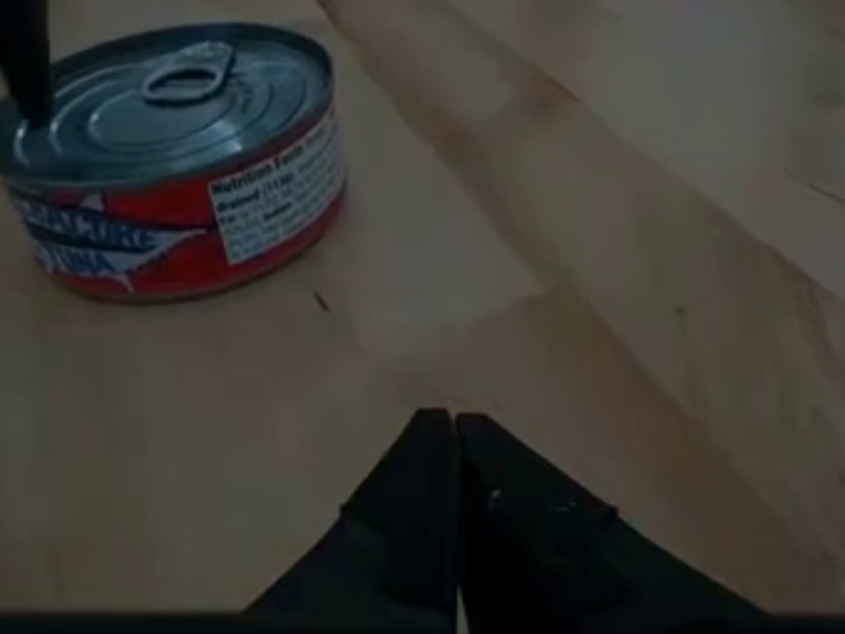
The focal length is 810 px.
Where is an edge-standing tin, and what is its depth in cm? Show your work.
Location: (175, 182)
Edge pixels: (8, 191), (334, 136)
Size in the image = √((334 - 8)² + (191 - 136)²) = 331 px
True size ≈ 7.3 cm
Depth = focal length × true size / size in the image = 810 × 7.3 / 331 = 17.9 cm
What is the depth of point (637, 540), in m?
0.070
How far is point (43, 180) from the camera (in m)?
0.168
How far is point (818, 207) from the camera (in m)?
0.189
